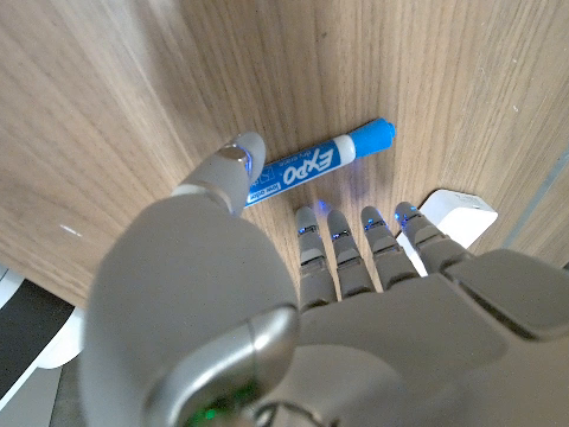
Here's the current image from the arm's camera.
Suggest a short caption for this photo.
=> Robot hand reaching for an Expo marker
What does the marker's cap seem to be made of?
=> The cap seems to be made of plastic.
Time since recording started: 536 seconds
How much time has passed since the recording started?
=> 536 seconds
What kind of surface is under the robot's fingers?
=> A wood-grain surface
Let me know the depth of the blue marker located at (317, 160).
=> Approximately 15.9 centimetres
What's the depth to point (455, 77)?
=> Approximately 16.8 centimetres
